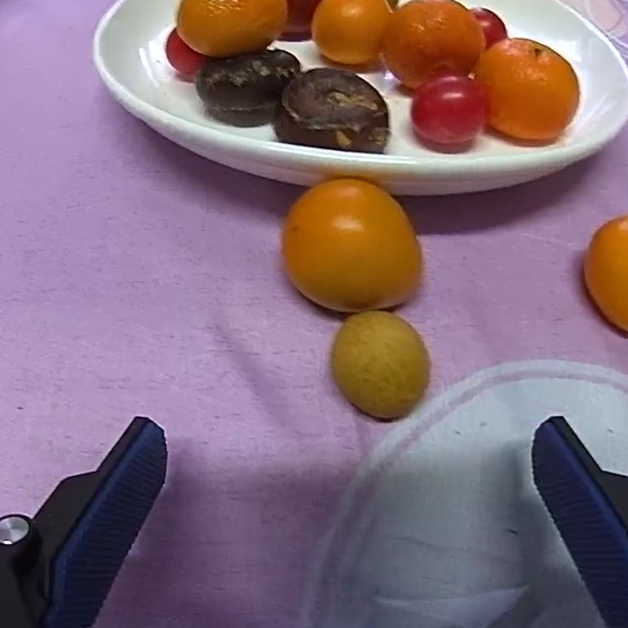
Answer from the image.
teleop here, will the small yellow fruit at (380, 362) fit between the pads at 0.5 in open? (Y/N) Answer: N
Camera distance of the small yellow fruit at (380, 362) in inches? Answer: 4.9 in
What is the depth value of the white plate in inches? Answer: 8.6 in
